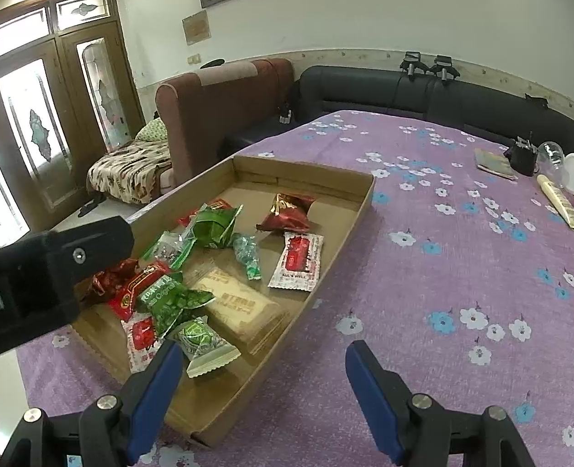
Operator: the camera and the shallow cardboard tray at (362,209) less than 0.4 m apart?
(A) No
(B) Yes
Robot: (B)
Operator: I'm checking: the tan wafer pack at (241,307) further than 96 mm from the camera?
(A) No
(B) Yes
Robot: (B)
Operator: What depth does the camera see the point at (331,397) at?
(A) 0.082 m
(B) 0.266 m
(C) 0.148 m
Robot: (C)
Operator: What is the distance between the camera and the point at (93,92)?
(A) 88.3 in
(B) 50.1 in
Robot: (A)
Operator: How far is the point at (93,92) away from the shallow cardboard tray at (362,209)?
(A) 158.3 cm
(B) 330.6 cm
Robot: (B)
